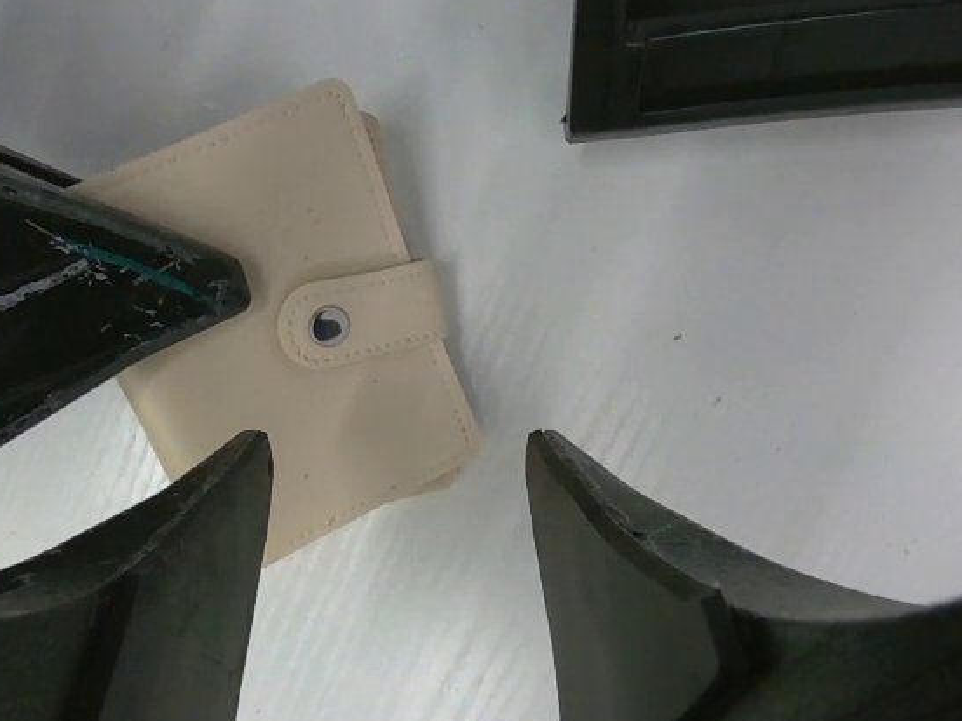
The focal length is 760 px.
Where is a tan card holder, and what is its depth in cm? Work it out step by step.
Location: (323, 370)
Edges: (197, 136), (357, 517)
Size in the image = √((357 − 197)² + (517 − 136)²) = 413 px
Physical size ≈ 9.9 cm
Depth = focal length × physical size ÷ size in the image = 760 × 9.9 ÷ 413 = 18.2 cm
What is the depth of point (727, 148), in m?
0.201
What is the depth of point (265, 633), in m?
0.221
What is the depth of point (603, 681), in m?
0.093
